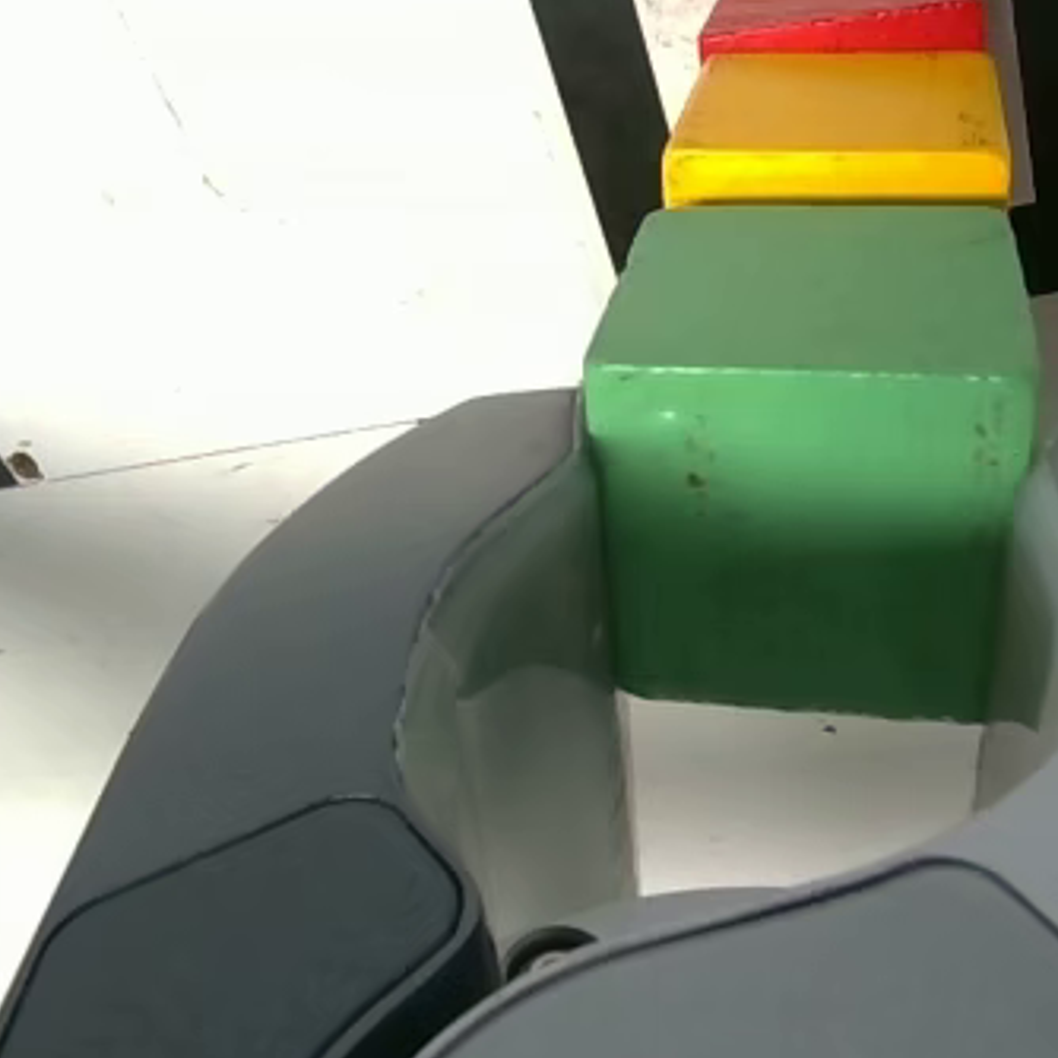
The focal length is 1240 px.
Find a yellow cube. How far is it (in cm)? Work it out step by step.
Position in the image: (780, 128)
Edges: (675, 131), (1005, 128)
Apparent span = √((1005 - 675)² + (131 - 128)²) = 330 px
Real span ≈ 3.9 cm
Depth = focal length · real span / apparent span = 1240 · 3.9 / 330 = 14.7 cm
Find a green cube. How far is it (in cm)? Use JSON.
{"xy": [809, 372], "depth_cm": 10.5}
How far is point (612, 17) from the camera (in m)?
0.218
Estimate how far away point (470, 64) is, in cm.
22.8
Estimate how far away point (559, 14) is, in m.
0.219
